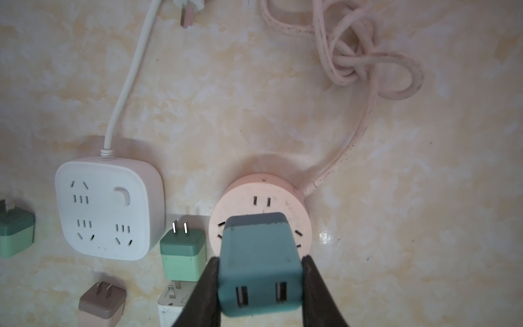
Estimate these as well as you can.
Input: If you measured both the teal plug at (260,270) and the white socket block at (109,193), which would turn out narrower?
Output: the teal plug
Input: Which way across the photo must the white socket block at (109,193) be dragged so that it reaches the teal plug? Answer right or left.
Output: right
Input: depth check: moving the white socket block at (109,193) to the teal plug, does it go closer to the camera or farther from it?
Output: closer
